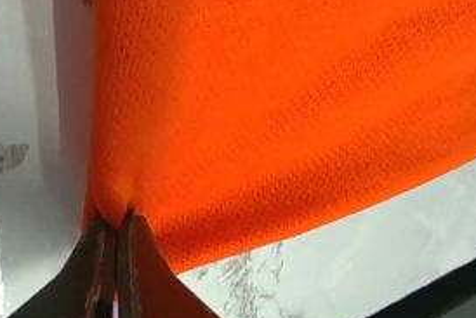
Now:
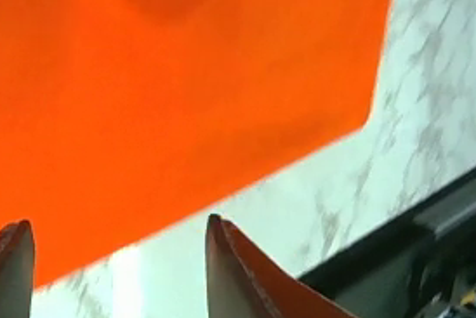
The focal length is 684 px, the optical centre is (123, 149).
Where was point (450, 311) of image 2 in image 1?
out of view
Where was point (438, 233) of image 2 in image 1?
out of view
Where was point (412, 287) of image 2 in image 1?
out of view
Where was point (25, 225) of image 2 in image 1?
on the gripper
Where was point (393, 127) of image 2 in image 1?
out of view
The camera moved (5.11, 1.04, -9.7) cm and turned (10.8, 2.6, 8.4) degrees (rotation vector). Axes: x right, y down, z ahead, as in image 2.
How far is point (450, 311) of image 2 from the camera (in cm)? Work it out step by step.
In image 1: out of view, so can't triangulate
Depth ≈ 54.3 cm
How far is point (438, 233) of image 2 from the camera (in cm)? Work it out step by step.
In image 1: out of view, so can't triangulate
Depth ≈ 48.2 cm
